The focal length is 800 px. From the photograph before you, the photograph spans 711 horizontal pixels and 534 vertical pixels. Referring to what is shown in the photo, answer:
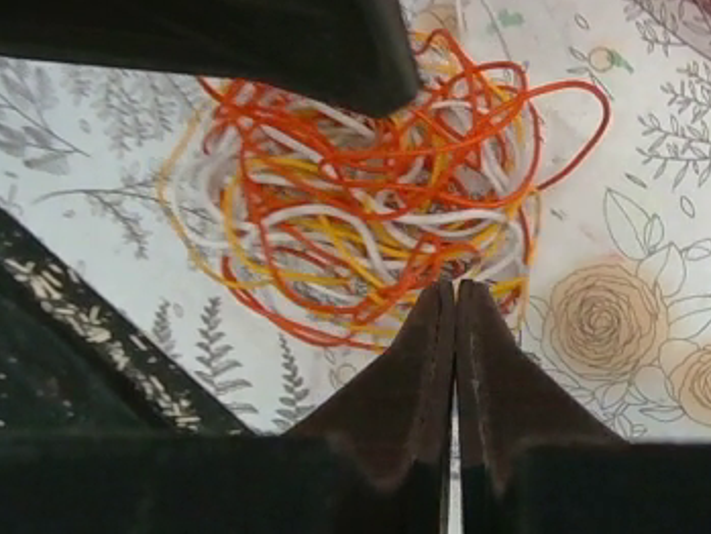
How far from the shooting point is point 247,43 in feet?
0.433

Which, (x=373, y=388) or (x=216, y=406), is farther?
(x=216, y=406)

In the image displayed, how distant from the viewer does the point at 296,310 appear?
0.292 metres

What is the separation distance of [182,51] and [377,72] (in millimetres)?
32

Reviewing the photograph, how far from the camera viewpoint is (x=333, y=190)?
0.921ft

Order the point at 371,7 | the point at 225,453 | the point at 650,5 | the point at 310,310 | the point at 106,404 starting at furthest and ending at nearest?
the point at 106,404, the point at 310,310, the point at 650,5, the point at 371,7, the point at 225,453

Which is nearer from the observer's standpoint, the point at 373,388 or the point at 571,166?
the point at 373,388

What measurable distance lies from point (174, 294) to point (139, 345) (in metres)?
0.032

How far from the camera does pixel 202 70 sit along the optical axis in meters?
0.134

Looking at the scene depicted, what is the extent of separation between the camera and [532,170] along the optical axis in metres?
0.265

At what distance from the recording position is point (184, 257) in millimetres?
305

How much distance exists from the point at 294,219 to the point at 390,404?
0.667ft

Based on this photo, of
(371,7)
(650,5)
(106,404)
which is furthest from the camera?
(106,404)

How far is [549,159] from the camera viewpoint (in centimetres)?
26.4

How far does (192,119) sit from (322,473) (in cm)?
28.0

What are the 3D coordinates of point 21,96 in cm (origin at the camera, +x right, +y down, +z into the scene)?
(-12.8, -6.7, 32.4)

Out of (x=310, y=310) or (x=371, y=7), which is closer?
(x=371, y=7)

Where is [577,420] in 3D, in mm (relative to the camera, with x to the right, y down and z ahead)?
(23, 16, 84)

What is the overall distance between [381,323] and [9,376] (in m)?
0.153

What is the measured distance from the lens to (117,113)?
0.312 m

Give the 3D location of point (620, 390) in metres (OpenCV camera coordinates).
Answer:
(0.087, 0.041, 0.259)

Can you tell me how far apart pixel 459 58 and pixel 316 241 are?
81 millimetres

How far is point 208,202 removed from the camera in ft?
0.989
